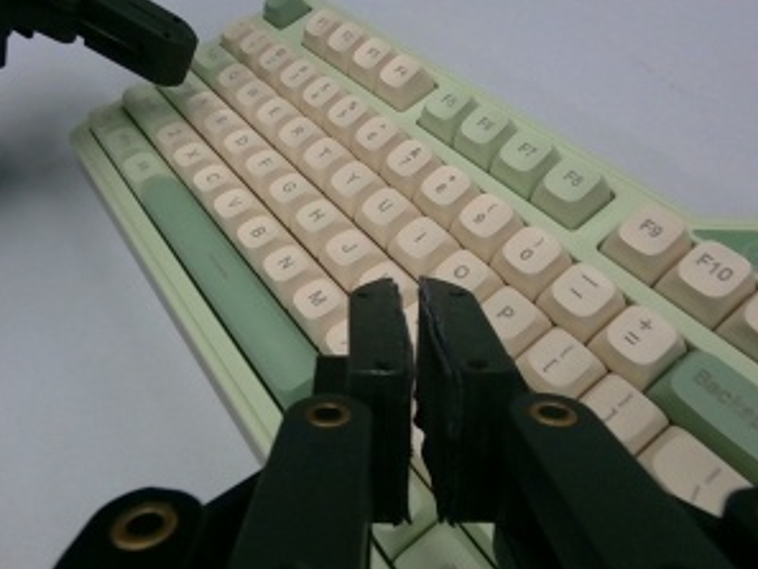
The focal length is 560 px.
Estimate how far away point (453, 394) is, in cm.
7.3
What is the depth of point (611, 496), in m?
0.052
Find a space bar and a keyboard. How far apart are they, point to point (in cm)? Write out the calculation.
Space bar: pixel (274, 345), depth ≈ 16.8 cm
Keyboard: pixel (310, 174), depth ≈ 20.9 cm
Difference across the image ≈ 6.1 cm
Depth difference = 20.9 − 16.8 = 4.1 cm
Distance = √(difference across the image² + depth difference²) = √(6.1² + 4.1²) = 7.3 cm
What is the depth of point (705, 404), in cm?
12.9
